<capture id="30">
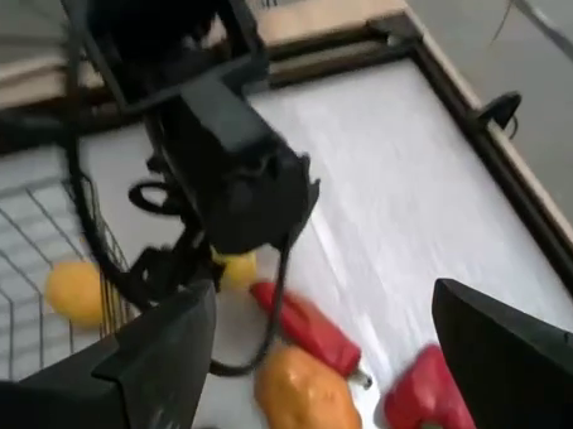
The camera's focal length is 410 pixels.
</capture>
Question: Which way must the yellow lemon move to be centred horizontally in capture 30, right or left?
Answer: right

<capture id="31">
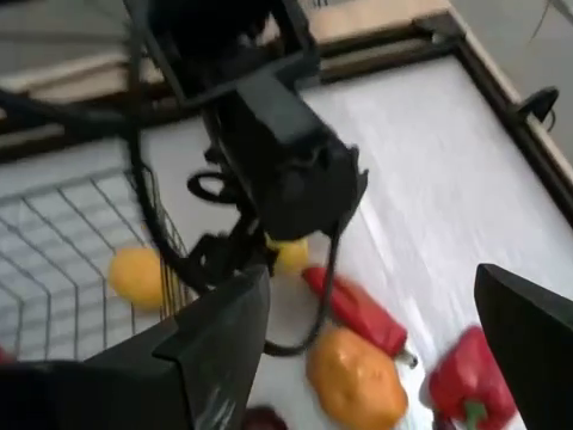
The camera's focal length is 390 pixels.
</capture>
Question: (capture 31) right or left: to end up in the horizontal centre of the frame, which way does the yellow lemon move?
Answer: right

